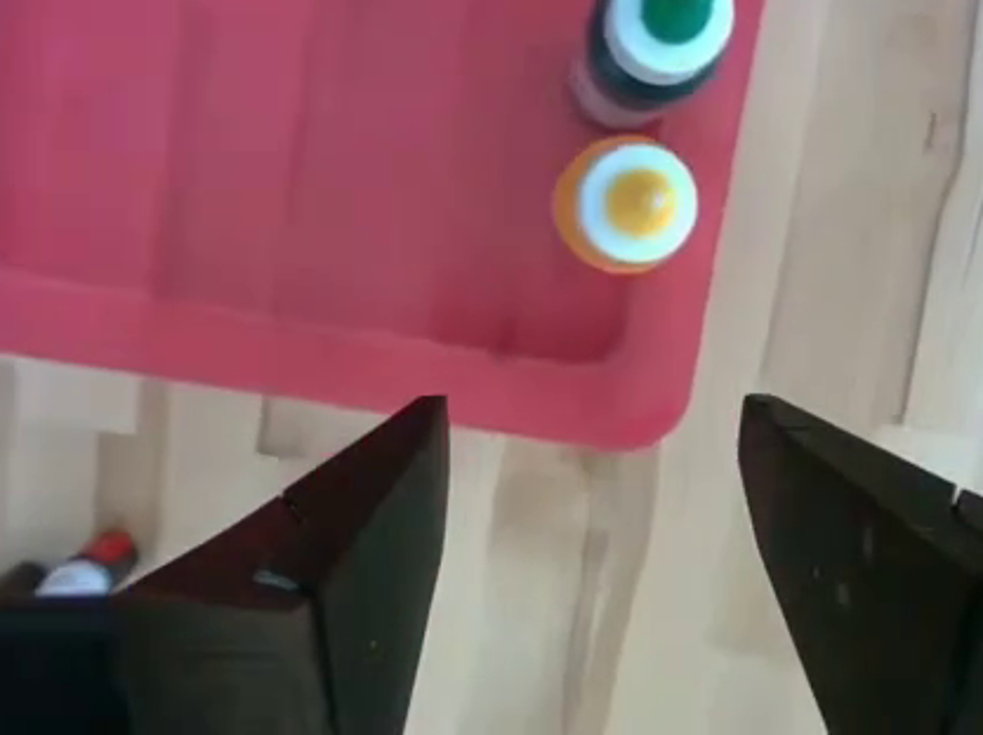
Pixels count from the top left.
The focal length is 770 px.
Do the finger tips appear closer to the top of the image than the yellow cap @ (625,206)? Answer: No.
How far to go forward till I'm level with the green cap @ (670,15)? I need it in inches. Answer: About 3.1 in, forward only.
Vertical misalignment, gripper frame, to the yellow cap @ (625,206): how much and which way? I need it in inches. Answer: Nudge it 0.7 in up.
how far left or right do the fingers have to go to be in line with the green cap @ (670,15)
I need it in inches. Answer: It comes to 0.7 in right.
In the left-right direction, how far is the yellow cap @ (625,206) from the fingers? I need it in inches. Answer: 0.3 in right, approximately.
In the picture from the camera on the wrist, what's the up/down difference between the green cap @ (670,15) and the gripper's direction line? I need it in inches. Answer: Jog 2.3 in up.
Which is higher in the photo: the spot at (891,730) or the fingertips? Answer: In the photo, the fingertips appear higher than the spot at (891,730).
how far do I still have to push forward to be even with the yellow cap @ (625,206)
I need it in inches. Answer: 2.8 in.
